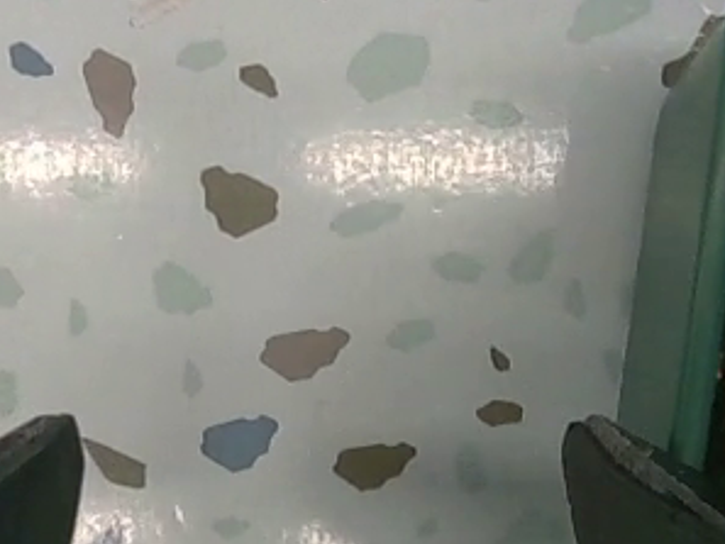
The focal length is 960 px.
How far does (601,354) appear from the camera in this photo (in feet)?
0.725

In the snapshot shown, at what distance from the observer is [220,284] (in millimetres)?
226

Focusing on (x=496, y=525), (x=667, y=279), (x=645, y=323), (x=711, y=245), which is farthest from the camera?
(x=496, y=525)

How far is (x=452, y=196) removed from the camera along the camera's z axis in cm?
22.4

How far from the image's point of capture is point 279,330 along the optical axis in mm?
225

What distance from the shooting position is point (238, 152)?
0.744 ft

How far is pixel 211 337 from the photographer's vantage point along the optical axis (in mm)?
226

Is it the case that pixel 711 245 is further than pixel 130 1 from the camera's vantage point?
No

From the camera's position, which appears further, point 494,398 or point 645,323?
point 494,398

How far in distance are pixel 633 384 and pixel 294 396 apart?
77 millimetres

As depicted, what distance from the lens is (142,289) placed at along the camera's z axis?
0.746 ft

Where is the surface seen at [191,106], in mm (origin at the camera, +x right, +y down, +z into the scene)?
(-40, -39, 228)

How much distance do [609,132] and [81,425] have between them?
0.141 metres

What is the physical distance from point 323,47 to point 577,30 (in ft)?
0.190

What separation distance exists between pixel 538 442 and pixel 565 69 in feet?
0.280

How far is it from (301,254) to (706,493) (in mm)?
132

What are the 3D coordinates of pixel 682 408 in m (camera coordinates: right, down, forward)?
(0.046, 0.020, 0.138)

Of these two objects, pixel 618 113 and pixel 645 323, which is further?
pixel 618 113

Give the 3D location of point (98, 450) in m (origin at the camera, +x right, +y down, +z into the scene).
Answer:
(-0.064, 0.043, 0.227)

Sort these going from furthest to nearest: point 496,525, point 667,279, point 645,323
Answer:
1. point 496,525
2. point 645,323
3. point 667,279

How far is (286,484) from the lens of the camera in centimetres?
22.5

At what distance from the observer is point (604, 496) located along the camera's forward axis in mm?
130

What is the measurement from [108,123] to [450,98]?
0.265 feet
